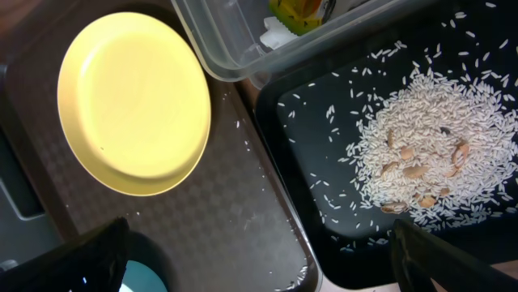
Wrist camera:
Input: Which horizontal direction, as seen in the wrist camera image, should the yellow plate near [133, 100] be moved so it's aligned with the gripper?
Output: right
Input: From the camera's view, compared with the yellow plate near [133, 100], is the black tray near [358, 270] right or left?
Output: right
Input: Up or down in the image: which way must the yellow plate near [133, 100] move to reach the black tray near [358, 270]?
Output: down
Input: Suppose the gripper extends 5 cm forward. Do the fingertips end up beyond the point level with the black tray near [358, 270]?
Output: No
